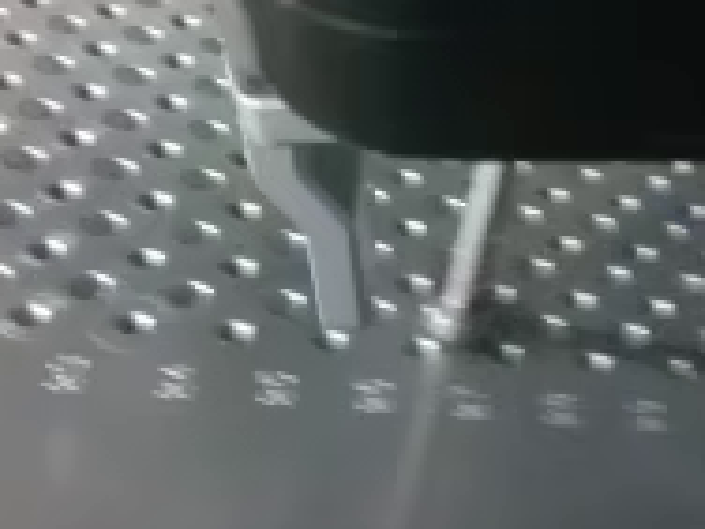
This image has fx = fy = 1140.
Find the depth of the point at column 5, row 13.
32.2 centimetres
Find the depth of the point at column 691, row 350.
25.9 centimetres
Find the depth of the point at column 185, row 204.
27.3 centimetres
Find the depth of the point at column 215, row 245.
26.3 centimetres
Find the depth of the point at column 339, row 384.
23.7 centimetres
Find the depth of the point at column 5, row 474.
21.1 centimetres
